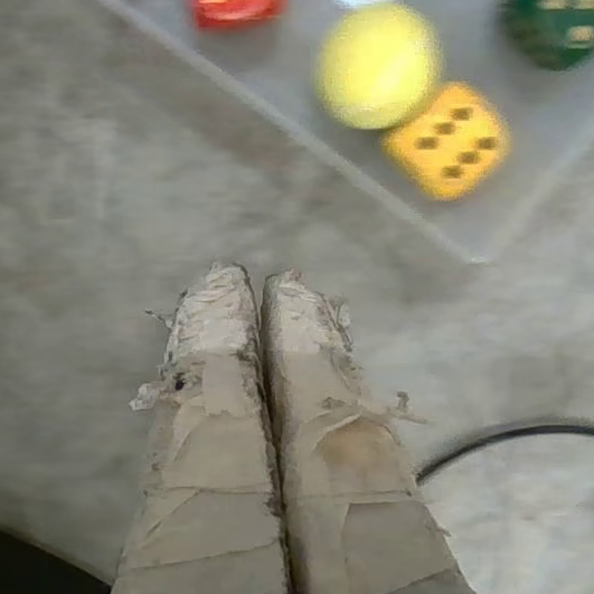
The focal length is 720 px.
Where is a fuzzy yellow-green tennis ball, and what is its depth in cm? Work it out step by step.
Position in the image: (377, 74)
Edges: (379, 3), (379, 128)
Size in the image = 128 - 3 = 125 px
Physical size ~ 6.2 cm
Depth = focal length * physical size / size in the image = 720 * 6.2 / 125 = 35.7 cm
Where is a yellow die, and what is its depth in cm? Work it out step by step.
Position in the image: (446, 147)
Edges: (413, 178), (488, 104)
Size in the image = sqrt((488 - 413)**2 + (178 - 104)**2) = 105 px
Physical size ~ 5.4 cm
Depth = focal length * physical size / size in the image = 720 * 5.4 / 105 = 37.0 cm
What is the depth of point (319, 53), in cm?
42.2
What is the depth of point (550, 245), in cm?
44.4
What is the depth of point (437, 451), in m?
0.485
